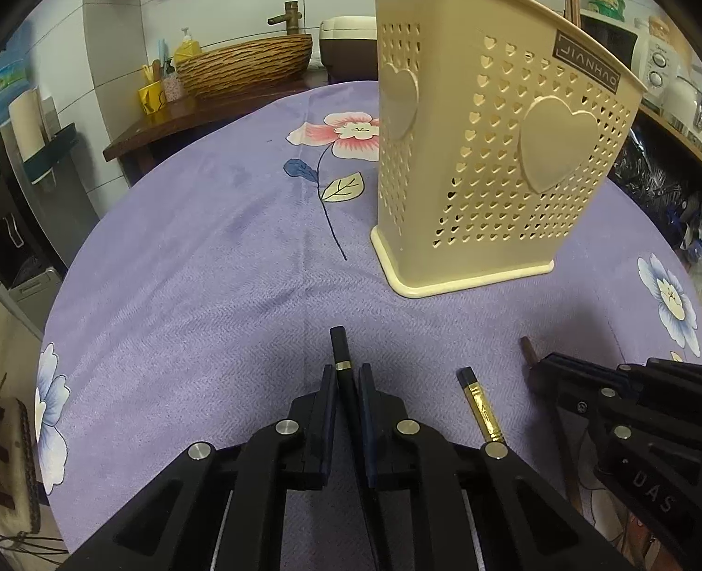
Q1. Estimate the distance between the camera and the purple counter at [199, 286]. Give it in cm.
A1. Roughly 15.9 centimetres.

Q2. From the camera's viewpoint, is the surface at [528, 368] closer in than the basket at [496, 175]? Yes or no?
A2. No

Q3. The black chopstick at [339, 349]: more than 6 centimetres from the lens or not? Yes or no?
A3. Yes

